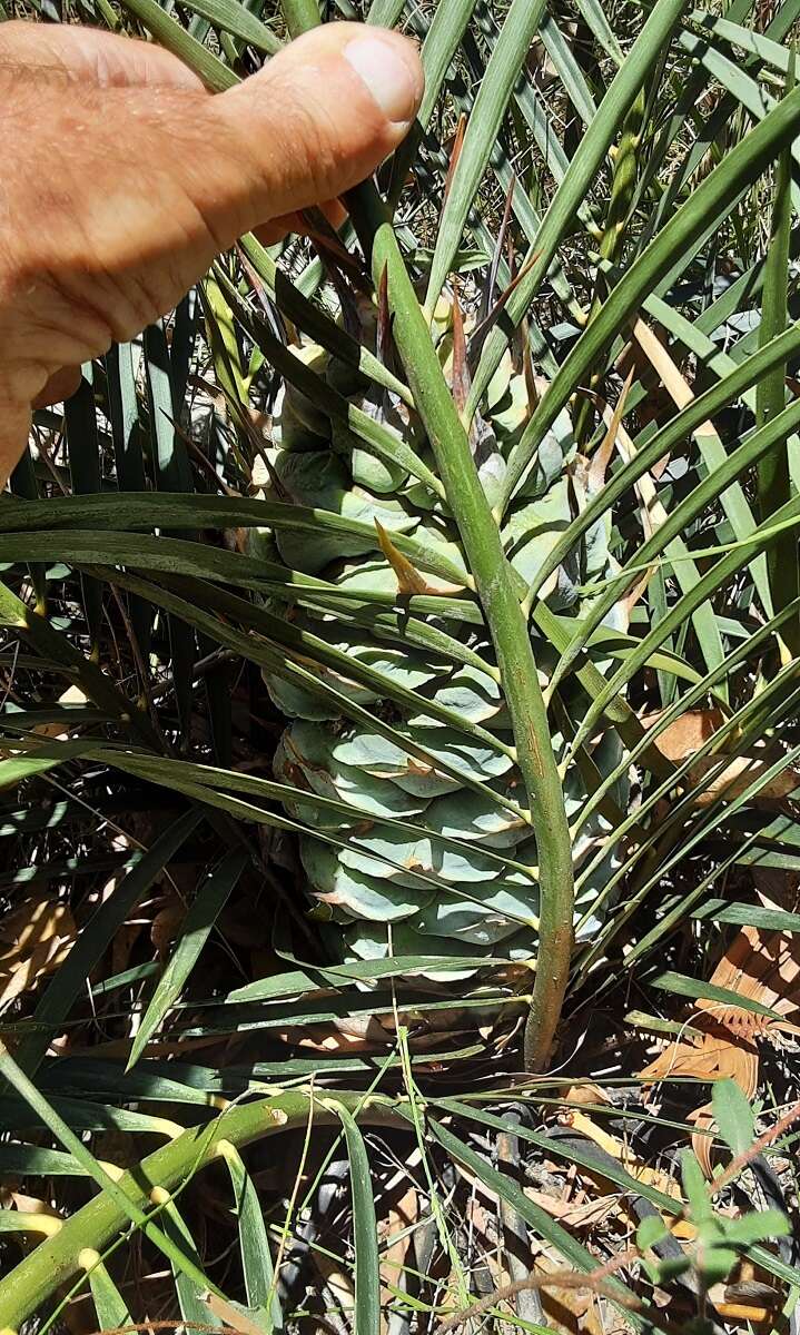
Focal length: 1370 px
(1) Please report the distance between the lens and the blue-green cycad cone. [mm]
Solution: 444 mm
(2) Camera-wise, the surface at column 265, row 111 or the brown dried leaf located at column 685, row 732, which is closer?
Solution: The surface at column 265, row 111
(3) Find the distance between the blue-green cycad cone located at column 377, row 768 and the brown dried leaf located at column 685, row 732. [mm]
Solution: 127 mm
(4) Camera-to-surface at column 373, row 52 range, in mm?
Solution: 376 mm
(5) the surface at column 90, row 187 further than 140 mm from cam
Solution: Yes
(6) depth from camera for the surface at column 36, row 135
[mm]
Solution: 361 mm
